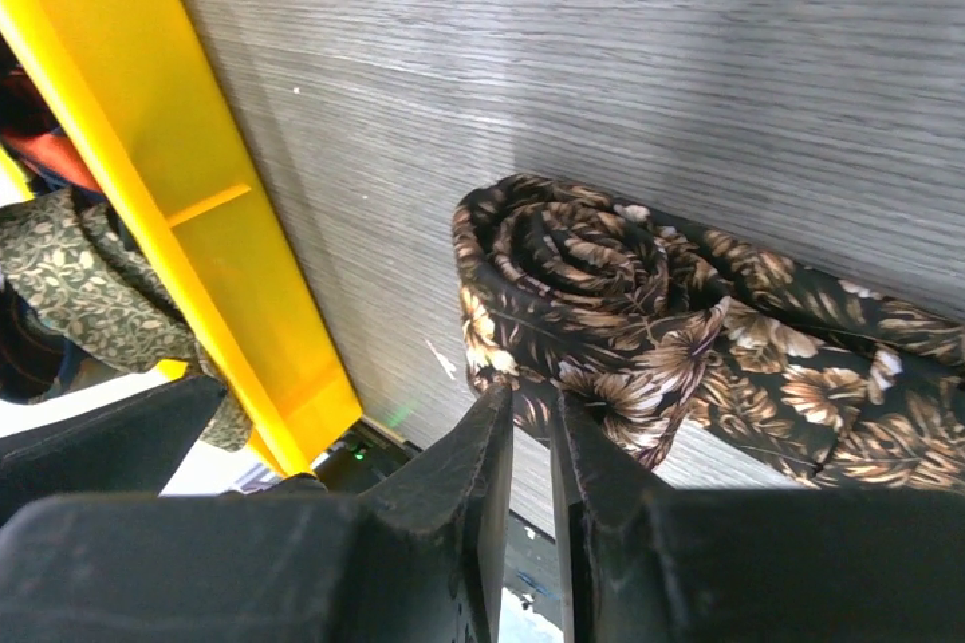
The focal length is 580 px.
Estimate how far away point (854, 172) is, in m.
0.109
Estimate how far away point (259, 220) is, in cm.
27.8
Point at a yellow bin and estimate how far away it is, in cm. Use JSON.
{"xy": [111, 54], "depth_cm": 20.9}
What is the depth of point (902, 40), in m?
0.093
